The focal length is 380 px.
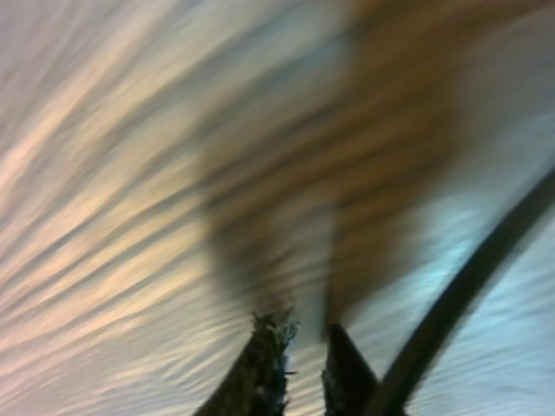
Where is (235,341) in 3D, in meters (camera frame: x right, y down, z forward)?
(-0.012, 0.040, 0.114)

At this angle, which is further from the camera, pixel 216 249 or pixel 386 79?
pixel 216 249

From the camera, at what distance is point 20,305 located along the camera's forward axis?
0.133 metres

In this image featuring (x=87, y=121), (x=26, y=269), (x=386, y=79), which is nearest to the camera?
(x=386, y=79)

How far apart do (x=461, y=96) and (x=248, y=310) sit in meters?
0.076

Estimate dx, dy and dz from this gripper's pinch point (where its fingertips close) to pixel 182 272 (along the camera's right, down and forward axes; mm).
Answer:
(-33, -17, 9)

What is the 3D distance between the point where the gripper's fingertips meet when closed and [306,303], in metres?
0.010

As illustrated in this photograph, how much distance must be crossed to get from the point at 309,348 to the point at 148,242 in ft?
0.175

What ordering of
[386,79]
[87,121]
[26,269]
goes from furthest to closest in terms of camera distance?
[26,269] > [87,121] > [386,79]

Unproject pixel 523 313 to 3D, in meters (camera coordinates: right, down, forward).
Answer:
(0.057, 0.025, 0.082)

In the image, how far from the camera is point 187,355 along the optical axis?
0.125 meters

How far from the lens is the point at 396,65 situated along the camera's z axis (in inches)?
2.45

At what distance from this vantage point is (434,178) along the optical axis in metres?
0.071

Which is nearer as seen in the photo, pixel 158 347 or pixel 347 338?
pixel 347 338

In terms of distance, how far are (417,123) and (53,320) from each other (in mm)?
133

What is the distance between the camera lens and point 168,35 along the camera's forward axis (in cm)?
7.0

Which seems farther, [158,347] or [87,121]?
[158,347]

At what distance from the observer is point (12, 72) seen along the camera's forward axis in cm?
8.4

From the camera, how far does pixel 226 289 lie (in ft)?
0.337

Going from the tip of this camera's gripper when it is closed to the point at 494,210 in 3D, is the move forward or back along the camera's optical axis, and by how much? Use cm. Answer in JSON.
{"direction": "back", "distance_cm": 2.4}

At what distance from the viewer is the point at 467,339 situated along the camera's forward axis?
0.090m

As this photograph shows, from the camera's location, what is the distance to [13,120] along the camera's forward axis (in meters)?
0.091

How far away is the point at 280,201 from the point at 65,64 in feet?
0.171

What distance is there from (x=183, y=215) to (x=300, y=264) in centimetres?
3.1

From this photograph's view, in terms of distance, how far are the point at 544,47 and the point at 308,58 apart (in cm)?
3.8

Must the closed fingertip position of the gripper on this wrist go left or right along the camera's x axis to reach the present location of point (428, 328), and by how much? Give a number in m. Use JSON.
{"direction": "right", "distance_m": 0.030}

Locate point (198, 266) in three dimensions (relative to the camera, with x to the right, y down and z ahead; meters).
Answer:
(-0.021, 0.015, 0.101)
